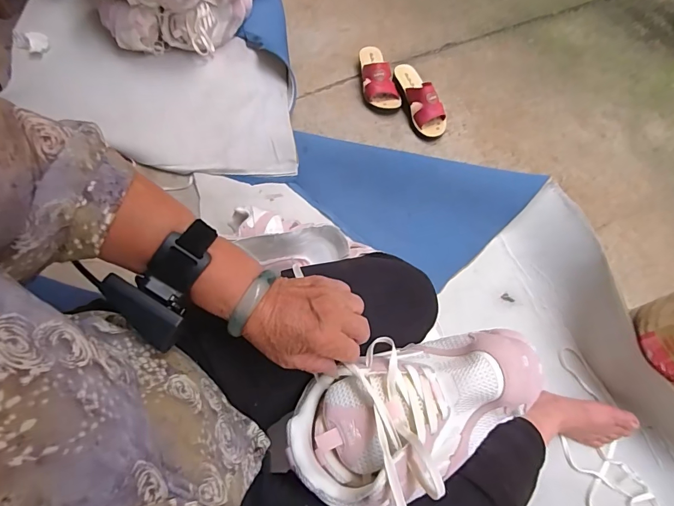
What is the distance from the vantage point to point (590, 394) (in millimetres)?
736

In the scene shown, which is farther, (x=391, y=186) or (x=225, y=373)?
(x=391, y=186)

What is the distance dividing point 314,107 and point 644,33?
3.435ft

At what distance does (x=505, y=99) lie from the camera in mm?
1071

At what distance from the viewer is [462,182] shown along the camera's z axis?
885 millimetres

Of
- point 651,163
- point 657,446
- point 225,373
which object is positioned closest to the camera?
point 225,373

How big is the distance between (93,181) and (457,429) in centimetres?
36.6

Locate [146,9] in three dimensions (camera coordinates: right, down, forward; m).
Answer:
(-0.481, -0.614, 1.014)

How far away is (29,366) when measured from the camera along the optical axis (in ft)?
0.62

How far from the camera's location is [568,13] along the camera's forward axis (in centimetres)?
124.0

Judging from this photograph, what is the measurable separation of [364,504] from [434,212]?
65.5 centimetres

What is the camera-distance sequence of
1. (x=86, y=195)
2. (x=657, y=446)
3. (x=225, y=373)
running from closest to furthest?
1. (x=86, y=195)
2. (x=225, y=373)
3. (x=657, y=446)

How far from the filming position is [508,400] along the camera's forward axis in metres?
0.37

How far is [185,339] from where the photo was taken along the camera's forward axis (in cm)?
35.1

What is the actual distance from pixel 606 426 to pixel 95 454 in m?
0.77

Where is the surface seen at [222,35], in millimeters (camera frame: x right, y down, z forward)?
(-311, -591, 1089)

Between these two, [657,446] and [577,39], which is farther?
[577,39]

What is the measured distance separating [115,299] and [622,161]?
1.14 meters

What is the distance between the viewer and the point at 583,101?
3.534 ft

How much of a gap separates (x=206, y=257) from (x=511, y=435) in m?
0.48

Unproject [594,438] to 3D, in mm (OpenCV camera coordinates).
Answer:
(449, 323, 695)

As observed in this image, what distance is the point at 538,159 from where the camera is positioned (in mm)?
985

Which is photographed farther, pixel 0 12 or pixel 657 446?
pixel 0 12
